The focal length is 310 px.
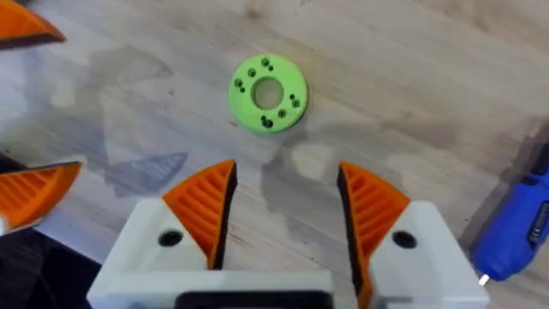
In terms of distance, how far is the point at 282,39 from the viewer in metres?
0.367

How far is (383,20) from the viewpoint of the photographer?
1.168 ft

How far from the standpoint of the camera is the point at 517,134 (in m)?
0.352

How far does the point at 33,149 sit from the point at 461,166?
53.0 cm

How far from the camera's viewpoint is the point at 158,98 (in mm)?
385

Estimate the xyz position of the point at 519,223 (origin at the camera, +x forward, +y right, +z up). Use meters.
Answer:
(0.325, 0.250, -0.076)

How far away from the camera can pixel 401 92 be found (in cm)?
36.0

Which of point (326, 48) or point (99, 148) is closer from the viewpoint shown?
point (326, 48)

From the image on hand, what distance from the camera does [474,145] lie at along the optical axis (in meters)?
0.357

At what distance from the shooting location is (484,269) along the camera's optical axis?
1.105 ft

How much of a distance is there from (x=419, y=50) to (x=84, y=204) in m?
0.452

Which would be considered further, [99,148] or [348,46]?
[99,148]

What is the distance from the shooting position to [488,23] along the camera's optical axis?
1.137ft

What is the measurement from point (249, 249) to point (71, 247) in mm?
236

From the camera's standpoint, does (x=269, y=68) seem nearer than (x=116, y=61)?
Yes

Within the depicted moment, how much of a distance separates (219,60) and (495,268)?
380 millimetres

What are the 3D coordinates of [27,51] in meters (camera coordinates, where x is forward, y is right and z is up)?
(0.397, -0.318, 0.126)

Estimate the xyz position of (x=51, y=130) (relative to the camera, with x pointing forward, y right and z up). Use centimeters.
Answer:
(40.1, -29.0, 2.6)

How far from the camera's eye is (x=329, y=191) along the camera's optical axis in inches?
14.76

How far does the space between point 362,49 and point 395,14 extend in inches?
2.09

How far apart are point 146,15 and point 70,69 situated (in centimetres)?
11.9
